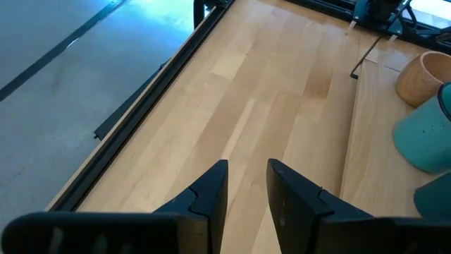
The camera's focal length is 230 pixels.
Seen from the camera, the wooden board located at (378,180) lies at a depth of 33.3 centimeters.
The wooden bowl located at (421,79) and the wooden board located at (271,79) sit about 25.3 centimeters from each other.
